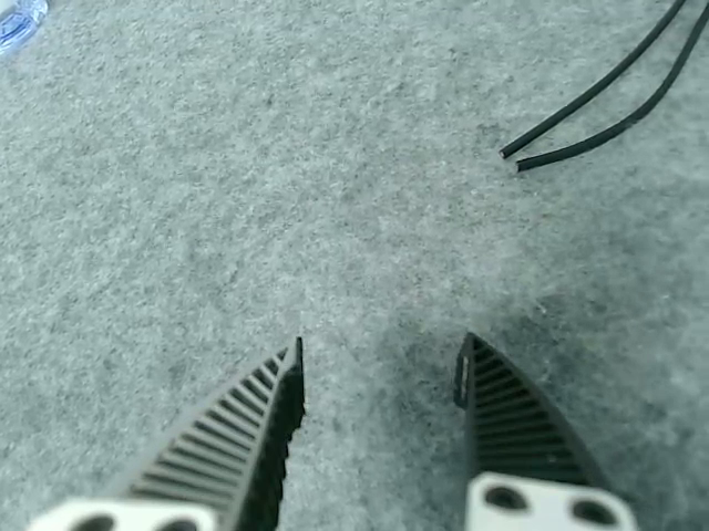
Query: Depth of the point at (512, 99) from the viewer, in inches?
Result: 8 inches
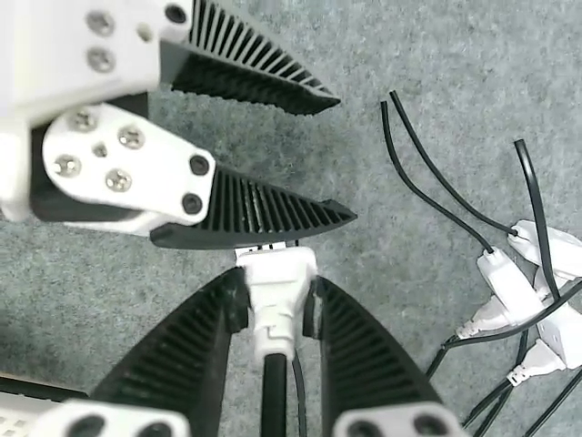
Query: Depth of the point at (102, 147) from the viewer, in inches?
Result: 3 inches
